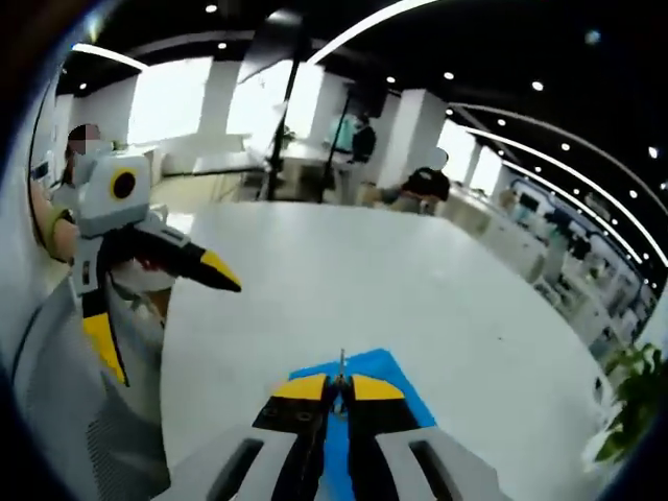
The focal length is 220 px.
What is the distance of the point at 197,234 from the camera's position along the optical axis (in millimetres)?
459

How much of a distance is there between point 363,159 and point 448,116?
3581mm

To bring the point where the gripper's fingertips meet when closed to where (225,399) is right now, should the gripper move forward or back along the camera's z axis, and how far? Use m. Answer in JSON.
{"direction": "forward", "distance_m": 0.073}

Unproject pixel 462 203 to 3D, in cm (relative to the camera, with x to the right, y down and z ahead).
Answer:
(193.5, -99.4, 287.9)

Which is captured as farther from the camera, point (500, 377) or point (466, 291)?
point (466, 291)

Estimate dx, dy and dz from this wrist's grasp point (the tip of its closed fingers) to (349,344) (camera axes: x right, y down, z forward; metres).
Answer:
(0.015, 0.051, 0.185)

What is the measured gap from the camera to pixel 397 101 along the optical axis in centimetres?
351.1

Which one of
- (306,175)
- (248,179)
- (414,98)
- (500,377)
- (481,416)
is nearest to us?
(481,416)

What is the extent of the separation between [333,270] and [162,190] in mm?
3592

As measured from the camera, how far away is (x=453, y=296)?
1.561 ft

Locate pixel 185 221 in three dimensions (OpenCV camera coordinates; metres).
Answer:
(-1.575, -0.483, 1.883)

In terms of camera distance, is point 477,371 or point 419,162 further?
point 419,162

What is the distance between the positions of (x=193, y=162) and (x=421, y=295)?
4.345 meters

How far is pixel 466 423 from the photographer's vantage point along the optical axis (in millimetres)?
215

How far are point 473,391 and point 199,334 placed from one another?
422mm

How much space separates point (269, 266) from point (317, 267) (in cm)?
9.9

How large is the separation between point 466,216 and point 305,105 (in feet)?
10.966

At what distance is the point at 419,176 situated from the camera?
206.8 cm

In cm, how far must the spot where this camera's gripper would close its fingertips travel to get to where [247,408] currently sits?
15.9

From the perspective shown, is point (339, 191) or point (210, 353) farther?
point (339, 191)

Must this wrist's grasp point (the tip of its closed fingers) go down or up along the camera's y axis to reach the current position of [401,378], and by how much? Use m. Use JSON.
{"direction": "down", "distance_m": 0.063}

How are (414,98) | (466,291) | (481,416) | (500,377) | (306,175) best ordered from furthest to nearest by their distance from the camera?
(414,98) > (306,175) > (466,291) > (500,377) > (481,416)

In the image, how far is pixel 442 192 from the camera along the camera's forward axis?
6.640 ft

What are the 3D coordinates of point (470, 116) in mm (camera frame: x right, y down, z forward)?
(2696, -3055, 3049)

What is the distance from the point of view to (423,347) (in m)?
0.331

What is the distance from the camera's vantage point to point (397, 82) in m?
2.983

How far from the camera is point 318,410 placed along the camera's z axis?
68 mm
